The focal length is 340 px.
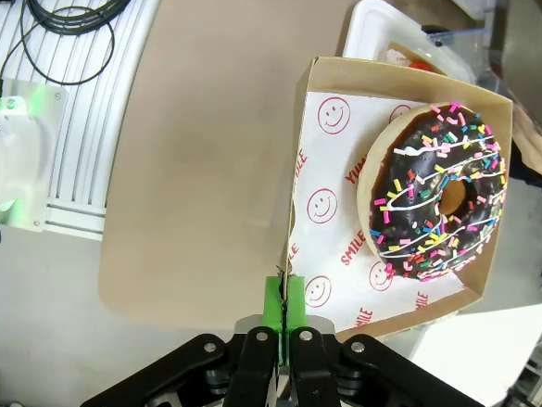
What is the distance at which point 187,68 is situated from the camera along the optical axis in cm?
38.3

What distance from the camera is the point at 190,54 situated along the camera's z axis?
0.379 metres

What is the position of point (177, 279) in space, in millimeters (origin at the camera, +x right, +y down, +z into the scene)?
(-129, 105, 444)

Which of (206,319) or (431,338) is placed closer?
(206,319)

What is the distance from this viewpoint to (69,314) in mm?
1269

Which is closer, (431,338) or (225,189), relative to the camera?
(225,189)

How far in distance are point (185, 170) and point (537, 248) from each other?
3735mm

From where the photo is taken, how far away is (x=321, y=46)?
437 mm

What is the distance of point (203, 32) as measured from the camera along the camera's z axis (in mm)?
377

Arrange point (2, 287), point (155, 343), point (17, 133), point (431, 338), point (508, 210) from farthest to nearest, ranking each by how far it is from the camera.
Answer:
point (508, 210)
point (155, 343)
point (2, 287)
point (431, 338)
point (17, 133)

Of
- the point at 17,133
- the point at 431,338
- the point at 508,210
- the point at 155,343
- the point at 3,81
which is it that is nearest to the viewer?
the point at 17,133

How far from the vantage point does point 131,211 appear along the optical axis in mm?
401

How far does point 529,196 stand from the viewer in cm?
237.0

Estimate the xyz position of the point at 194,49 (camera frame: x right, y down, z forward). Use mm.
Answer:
(-96, -190, 379)

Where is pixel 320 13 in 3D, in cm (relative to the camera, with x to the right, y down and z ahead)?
(6.9, -27.0, 42.3)

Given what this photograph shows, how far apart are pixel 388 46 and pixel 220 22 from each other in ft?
0.814

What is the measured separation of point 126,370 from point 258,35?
1.634 metres

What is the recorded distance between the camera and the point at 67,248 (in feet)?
3.982

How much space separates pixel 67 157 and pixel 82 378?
4.733 ft

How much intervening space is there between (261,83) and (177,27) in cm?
13.3

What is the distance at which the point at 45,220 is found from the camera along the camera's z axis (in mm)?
484

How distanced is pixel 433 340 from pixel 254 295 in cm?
54.8

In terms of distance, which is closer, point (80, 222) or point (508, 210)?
point (80, 222)
